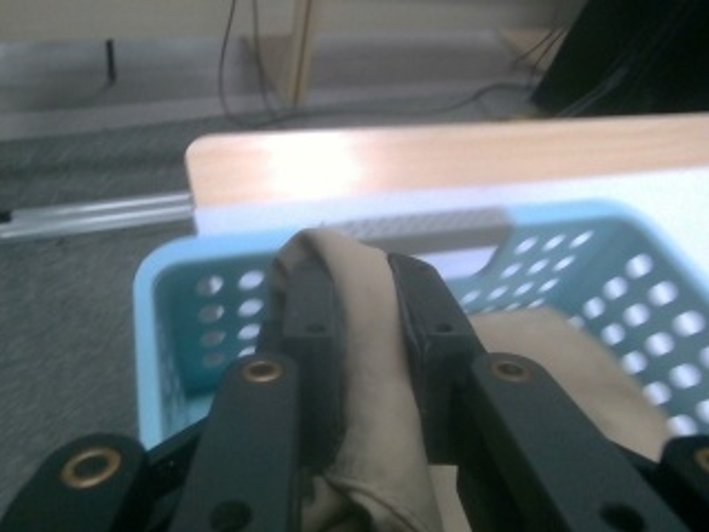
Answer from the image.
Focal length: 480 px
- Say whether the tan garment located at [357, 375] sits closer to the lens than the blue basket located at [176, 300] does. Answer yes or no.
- Yes.
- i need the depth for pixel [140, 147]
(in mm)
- Looks like 1224 millimeters.
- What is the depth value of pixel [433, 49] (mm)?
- Roughly 1928 millimeters.
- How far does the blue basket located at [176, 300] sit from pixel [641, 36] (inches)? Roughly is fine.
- Best guess: 62 inches.
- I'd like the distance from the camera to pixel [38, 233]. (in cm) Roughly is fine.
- I'd say 99 centimeters.
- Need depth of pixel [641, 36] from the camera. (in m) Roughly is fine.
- About 1.35 meters from the camera.
